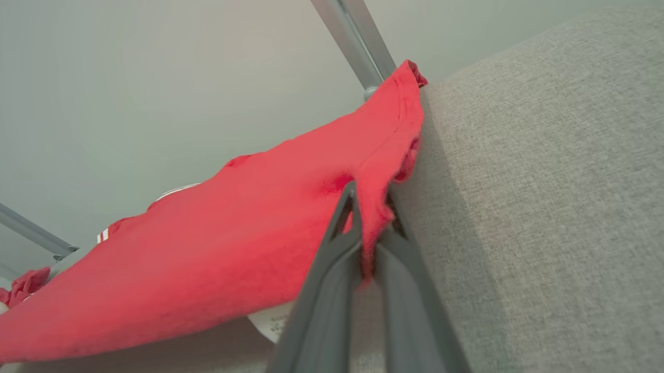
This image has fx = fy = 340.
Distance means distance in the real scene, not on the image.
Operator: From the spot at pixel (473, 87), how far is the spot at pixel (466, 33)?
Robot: About 12.4 inches.
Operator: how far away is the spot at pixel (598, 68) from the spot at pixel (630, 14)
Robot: About 2.5 inches.
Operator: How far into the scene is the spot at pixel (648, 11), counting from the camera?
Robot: About 7.4 inches.
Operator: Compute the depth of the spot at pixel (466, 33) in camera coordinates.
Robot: About 19.1 inches.
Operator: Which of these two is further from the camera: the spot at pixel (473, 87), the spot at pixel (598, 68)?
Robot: The spot at pixel (473, 87).
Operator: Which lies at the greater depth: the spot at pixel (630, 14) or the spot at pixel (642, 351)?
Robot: The spot at pixel (630, 14).
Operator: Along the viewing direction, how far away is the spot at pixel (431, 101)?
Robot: About 9.9 inches.
